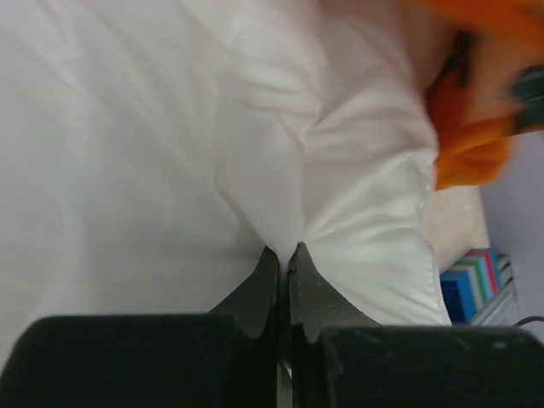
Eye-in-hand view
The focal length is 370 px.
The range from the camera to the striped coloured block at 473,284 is twenty inches.
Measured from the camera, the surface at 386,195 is seven inches away.
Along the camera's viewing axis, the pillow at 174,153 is seven inches out.
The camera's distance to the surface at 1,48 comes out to six inches.
